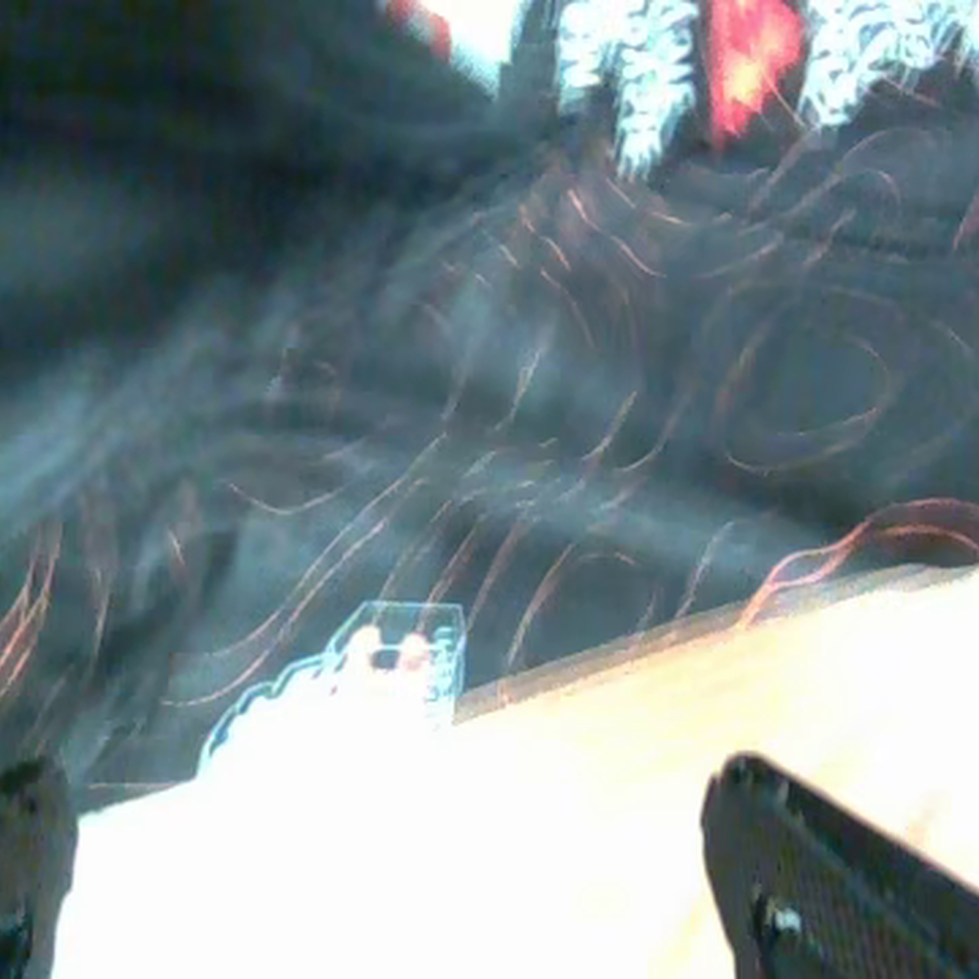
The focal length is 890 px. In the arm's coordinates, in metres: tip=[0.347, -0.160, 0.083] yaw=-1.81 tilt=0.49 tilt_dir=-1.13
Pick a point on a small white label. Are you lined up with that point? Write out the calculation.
Small white label: at (382, 651)
Spot straight below the gripper: (216, 597)
Offset right in the picture ≈ 0.036 m
Offset up in the picture ≈ -0.015 m
Picture right, in the arm's axes = (cos(yaw), sin(yaw)) = (cos(-1.81), sin(-1.81)) = (-0.237, -0.972)
Picture up, in the arm's axes = (-sin(yaw), cos(yaw)) = (0.972, -0.237)
Move = offset right · picture right + offset up · picture up = 0.036 · (-0.237, -0.972) + (-0.015) · (0.972, -0.237) = (-0.023, -0.031) m
New position = tip + move = (0.347, -0.160) + (-0.023, -0.031) = (0.324, -0.191) m
Length of the move = √((-0.023)² + (-0.031)²) = 0.039 m
Lined up (within 0.02 m)? 0.039 ≥ 0.02, so no
